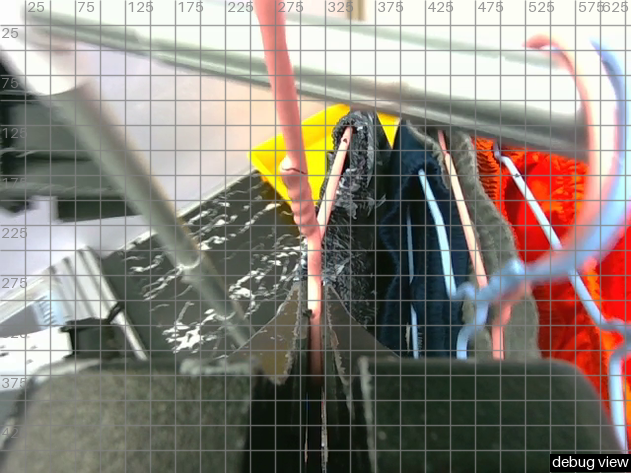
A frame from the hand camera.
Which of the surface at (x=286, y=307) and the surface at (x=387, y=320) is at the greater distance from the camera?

the surface at (x=387, y=320)

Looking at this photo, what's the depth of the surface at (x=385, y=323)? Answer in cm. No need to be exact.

25 cm

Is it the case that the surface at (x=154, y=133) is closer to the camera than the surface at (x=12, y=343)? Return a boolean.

false

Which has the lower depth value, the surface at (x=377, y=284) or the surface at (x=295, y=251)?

the surface at (x=377, y=284)

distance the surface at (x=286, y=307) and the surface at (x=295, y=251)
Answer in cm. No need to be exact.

61 cm

